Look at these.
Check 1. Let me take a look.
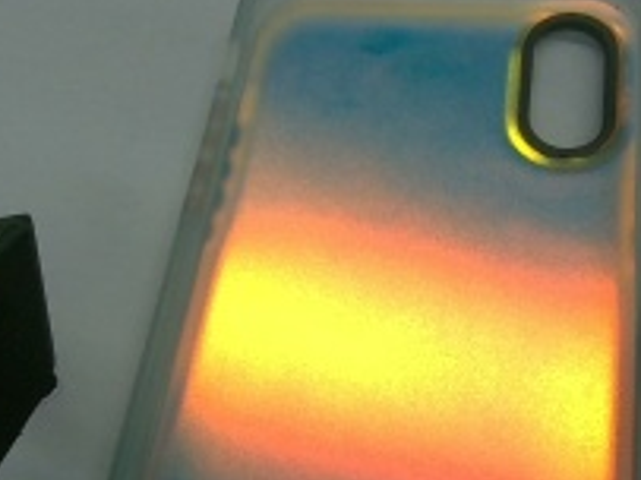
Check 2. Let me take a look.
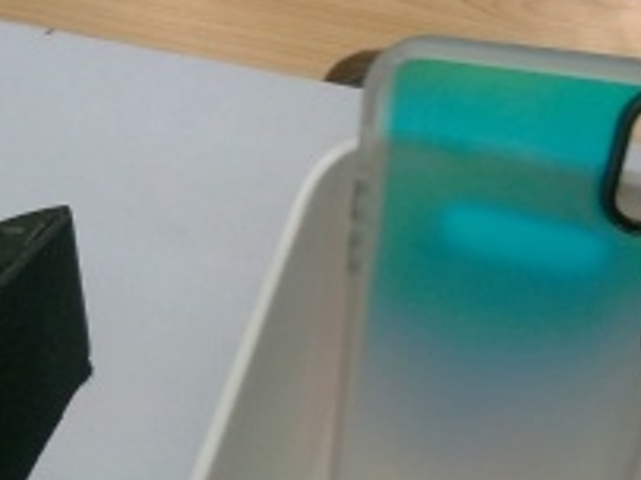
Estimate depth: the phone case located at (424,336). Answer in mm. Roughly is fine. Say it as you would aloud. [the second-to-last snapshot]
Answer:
One hundred eight millimetres
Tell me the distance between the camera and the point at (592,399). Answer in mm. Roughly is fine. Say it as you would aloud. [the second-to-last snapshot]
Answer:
One hundred millimetres
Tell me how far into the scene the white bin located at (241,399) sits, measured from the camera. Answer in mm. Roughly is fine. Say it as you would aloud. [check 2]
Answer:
One hundred thirty-seven millimetres
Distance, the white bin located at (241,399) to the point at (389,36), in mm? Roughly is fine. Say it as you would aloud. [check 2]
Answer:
Two hundred forty millimetres
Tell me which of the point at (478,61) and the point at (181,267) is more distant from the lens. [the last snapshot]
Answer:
The point at (181,267)
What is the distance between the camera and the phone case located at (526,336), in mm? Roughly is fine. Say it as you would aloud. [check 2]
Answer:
One hundred fifty-three millimetres
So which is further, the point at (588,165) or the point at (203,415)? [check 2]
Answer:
The point at (203,415)
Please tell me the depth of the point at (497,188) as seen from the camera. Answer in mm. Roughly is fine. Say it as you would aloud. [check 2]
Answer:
One hundred forty-two millimetres
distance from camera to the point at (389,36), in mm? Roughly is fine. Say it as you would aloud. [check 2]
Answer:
Three hundred thirty-three millimetres
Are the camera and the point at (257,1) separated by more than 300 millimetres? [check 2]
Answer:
Yes
